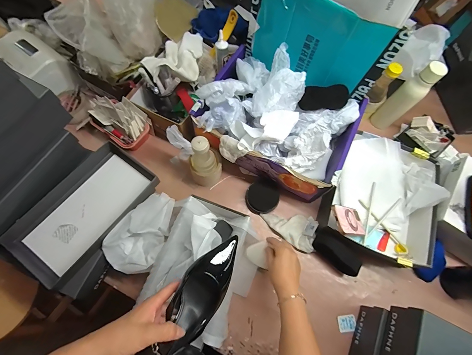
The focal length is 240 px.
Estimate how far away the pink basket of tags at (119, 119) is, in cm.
69.1
